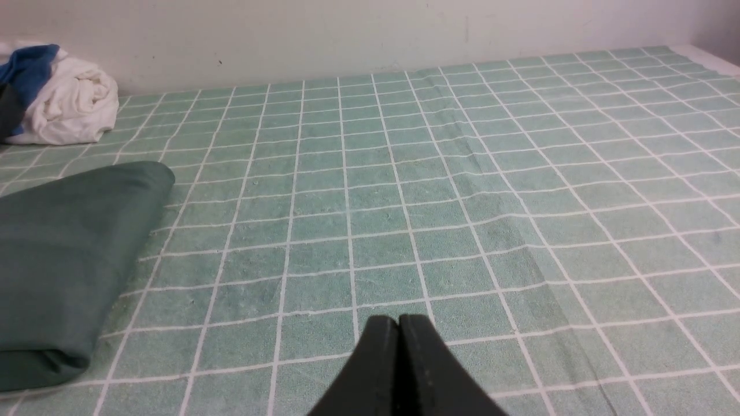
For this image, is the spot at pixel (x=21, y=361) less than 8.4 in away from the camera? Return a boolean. false
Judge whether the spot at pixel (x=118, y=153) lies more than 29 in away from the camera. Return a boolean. false
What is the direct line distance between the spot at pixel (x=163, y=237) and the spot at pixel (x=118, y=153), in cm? 19.9 cm
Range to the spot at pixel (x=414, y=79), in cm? 72.1 cm
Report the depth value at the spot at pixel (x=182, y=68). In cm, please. 73.2 cm
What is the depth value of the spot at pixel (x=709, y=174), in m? 0.461 m
